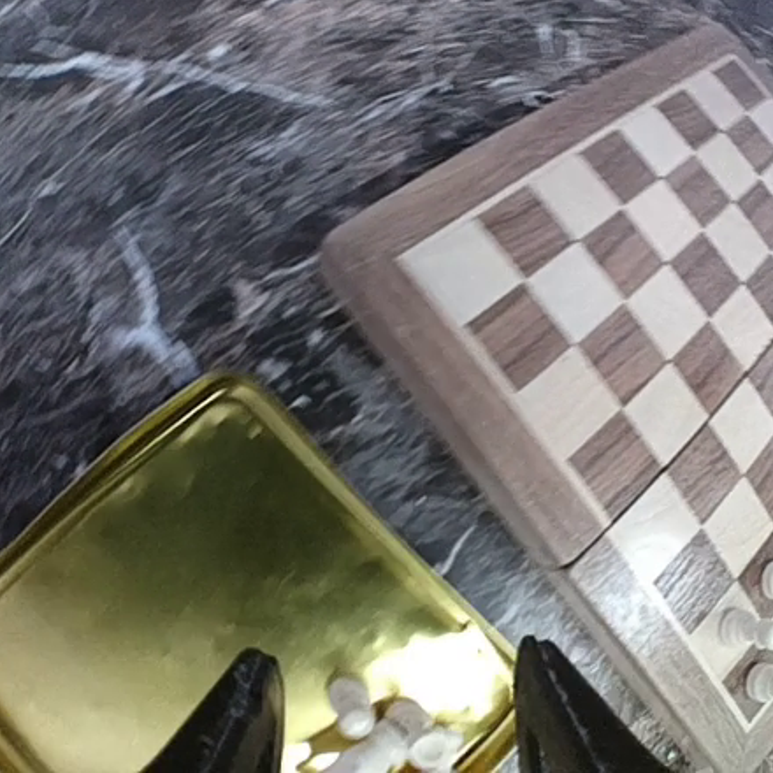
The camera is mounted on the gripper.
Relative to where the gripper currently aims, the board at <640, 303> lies 3.8 inches to the right and 0.6 inches up.
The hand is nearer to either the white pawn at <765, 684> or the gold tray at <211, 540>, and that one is the gold tray.
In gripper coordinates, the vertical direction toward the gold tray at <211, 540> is down.
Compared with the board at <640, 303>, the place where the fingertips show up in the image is lower.
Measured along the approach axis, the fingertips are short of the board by 5.9 inches.
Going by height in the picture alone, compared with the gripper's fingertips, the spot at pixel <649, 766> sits lower.
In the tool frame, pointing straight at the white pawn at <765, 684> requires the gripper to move down.
